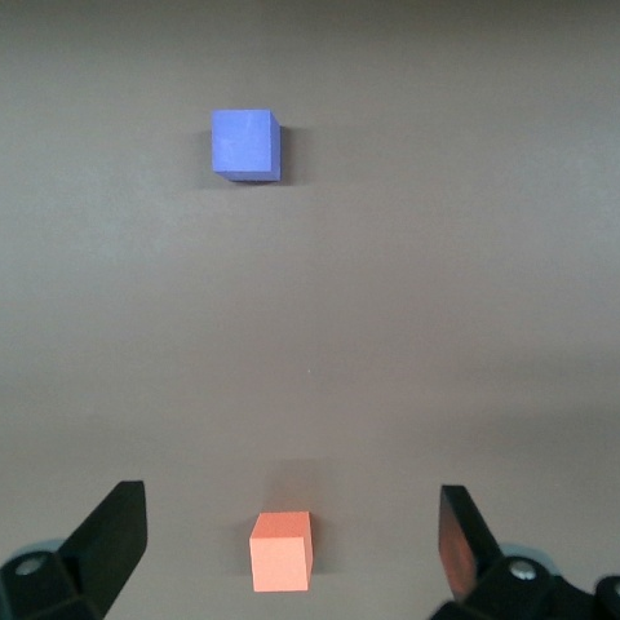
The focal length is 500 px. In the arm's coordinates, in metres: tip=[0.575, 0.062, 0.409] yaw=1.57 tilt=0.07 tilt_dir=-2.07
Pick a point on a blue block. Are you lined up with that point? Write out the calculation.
Blue block: at (244, 134)
Spot straight below the gripper: (339, 333)
Error right in the picture ≈ -0.089 m
Error up in the picture ≈ 0.209 m
Picture right, in the arm's axes = (cos(yaw), sin(yaw)) = (cos(1.57), sin(1.57)) = (0.001, 1.000)
Picture up, in the arm's axes = (-sin(yaw), cos(yaw)) = (-1.000, 0.001)
Move = error right × picture right + error up × picture up = -0.089 × (0.001, 1.000) + 0.209 × (-1.000, 0.001) = (-0.209, -0.089) m
New position = tip + move = (0.575, 0.062) + (-0.209, -0.089) = (0.366, -0.027) m
Distance to move = √((-0.209)² + (-0.089)²) = 0.227 m
Lined up (within 0.02 m)? 0.227 ≥ 0.02, so no
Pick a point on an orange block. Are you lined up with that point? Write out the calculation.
Orange block: at (282, 535)
Spot straight below the gripper: (339, 333)
Error right in the picture ≈ -0.066 m
Error up in the picture ≈ -0.222 m
Picture right, in the arm's axes = (cos(yaw), sin(yaw)) = (cos(1.57), sin(1.57)) = (0.001, 1.000)
Picture up, in the arm's axes = (-sin(yaw), cos(yaw)) = (-1.000, 0.001)
Move = error right × picture right + error up × picture up = -0.066 × (0.001, 1.000) + (-0.222) × (-1.000, 0.001) = (0.222, -0.066) m
New position = tip + move = (0.575, 0.062) + (0.222, -0.066) = (0.797, -0.004) m
Distance to move = √(0.222² + (-0.066)²) = 0.232 m
Lined up (within 0.02 m)? 0.232 ≥ 0.02, so no
